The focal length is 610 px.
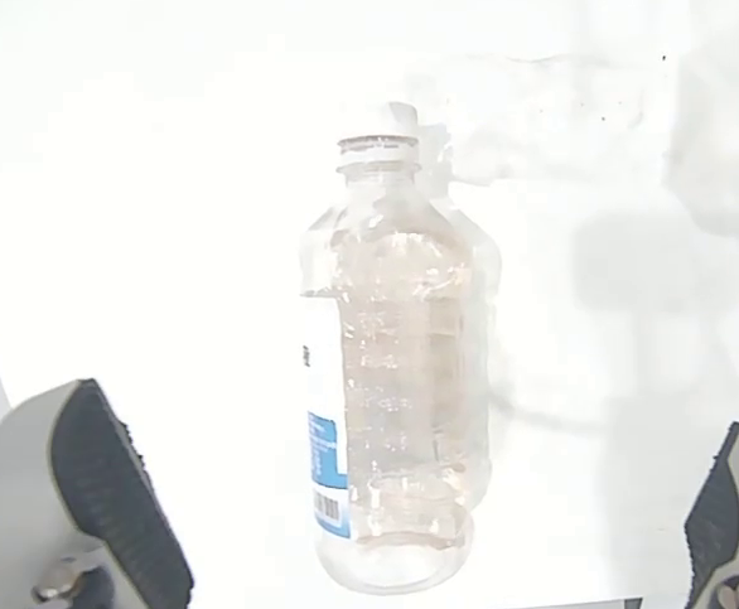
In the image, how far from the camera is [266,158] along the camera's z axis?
0.282 m

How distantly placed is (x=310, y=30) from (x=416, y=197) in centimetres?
9.0

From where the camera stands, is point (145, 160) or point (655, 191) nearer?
point (655, 191)

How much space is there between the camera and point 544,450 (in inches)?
10.29

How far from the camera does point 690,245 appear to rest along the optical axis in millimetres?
237

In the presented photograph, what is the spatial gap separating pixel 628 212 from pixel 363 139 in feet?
0.359

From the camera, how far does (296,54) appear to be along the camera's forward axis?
0.272m

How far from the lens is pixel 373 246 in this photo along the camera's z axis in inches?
8.70

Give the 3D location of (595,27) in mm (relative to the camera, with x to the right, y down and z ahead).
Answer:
(87, -106, 239)

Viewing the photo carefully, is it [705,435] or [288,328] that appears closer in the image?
[705,435]

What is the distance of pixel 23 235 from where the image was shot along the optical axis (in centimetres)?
32.1

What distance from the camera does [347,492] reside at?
21.7 centimetres

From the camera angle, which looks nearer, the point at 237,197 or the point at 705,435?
the point at 705,435

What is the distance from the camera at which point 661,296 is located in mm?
242

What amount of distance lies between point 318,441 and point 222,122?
151 mm

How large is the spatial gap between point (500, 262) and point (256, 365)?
4.90 inches

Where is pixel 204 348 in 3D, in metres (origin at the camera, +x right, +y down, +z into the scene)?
(-0.080, 0.022, 0.301)
